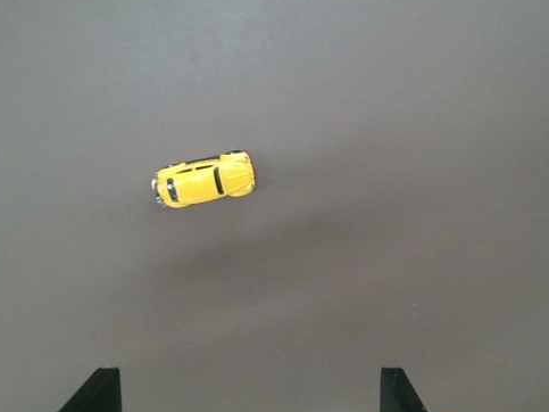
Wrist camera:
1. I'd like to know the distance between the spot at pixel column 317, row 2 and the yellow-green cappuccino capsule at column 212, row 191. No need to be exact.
The camera can't see the yellow-green cappuccino capsule from here.
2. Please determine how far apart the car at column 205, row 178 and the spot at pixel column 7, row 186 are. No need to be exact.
22 cm.
